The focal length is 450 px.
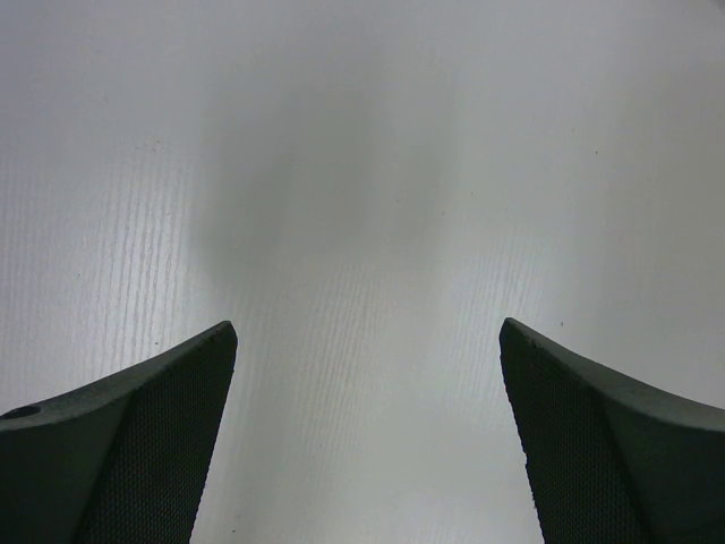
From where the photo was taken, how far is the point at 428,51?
0.291m

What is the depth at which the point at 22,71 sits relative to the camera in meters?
0.226

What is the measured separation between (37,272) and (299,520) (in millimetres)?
232

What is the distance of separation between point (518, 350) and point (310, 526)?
0.261 m

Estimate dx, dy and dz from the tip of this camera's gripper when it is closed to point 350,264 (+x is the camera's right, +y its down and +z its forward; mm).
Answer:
(-10, -25, 147)

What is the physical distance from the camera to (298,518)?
12.32 inches

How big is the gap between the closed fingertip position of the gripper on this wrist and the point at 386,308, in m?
0.161

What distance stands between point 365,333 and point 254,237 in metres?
0.099

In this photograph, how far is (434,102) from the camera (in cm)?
29.7

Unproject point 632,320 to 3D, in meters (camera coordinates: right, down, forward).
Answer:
(0.229, 0.040, 0.381)

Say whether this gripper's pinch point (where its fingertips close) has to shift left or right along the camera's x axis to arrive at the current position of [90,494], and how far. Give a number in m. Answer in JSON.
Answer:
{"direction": "left", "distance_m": 0.044}

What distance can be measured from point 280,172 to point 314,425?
0.171 meters

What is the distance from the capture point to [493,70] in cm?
30.7

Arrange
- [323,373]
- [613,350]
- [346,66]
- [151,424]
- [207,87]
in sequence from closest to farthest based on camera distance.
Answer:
1. [151,424]
2. [207,87]
3. [346,66]
4. [323,373]
5. [613,350]

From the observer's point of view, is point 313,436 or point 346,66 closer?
point 346,66

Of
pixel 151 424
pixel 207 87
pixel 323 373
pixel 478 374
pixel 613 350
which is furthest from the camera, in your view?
pixel 613 350

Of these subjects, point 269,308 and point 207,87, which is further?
point 269,308

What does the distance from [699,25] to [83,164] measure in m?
0.461

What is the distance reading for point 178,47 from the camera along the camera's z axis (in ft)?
0.808

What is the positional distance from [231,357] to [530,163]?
0.883 ft

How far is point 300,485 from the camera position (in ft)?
1.016

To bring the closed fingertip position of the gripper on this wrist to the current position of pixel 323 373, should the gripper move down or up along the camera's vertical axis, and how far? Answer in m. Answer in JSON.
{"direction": "down", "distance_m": 0.049}

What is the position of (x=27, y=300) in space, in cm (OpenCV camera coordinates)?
(-18.8, 1.5, 24.2)

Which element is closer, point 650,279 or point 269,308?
point 269,308

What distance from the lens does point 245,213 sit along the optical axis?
0.889ft

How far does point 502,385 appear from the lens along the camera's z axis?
34.9 cm

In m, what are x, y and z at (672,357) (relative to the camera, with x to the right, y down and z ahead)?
(0.279, 0.077, 0.404)
